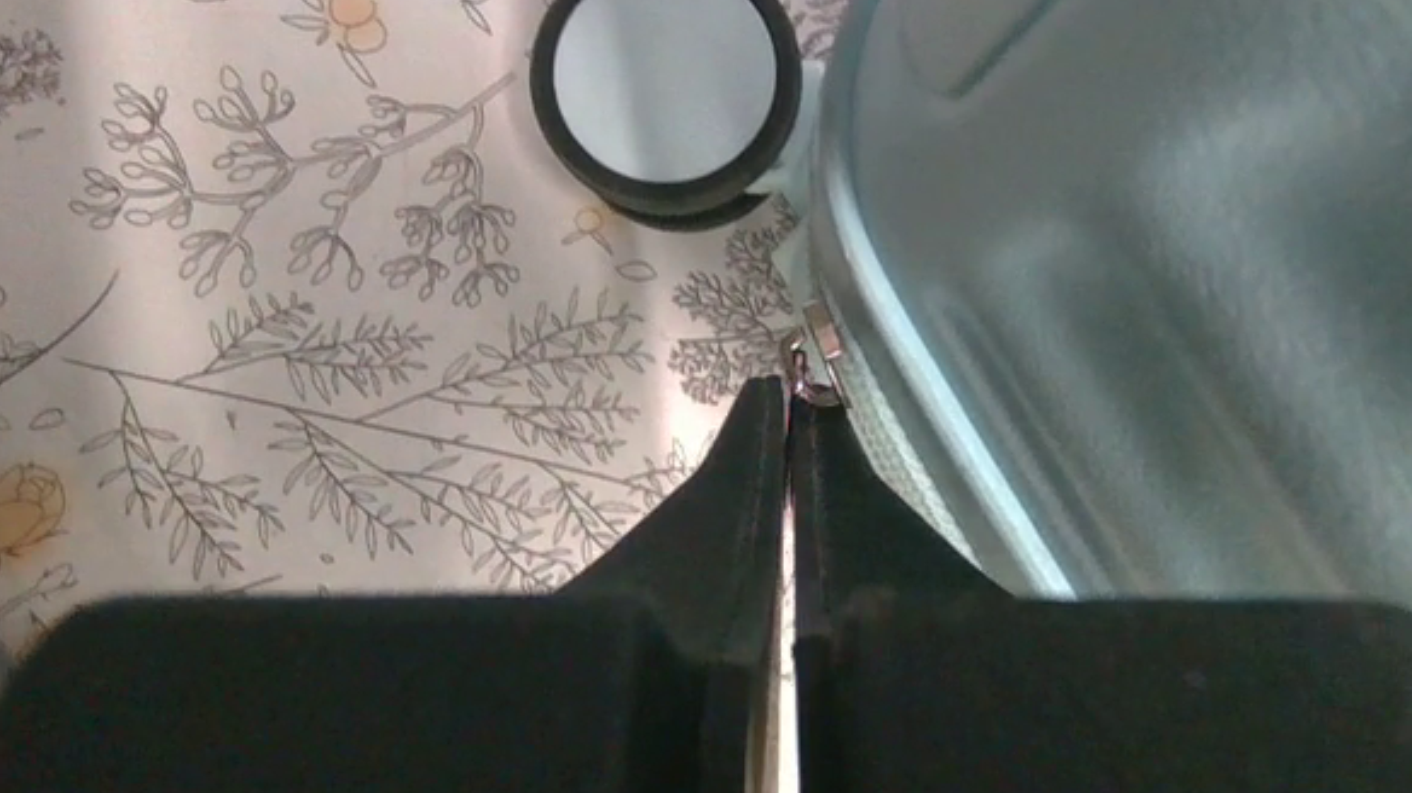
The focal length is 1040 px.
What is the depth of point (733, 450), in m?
0.112
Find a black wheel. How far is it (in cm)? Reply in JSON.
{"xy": [663, 85], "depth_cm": 20.9}
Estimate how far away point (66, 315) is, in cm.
23.0
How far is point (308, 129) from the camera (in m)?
0.244
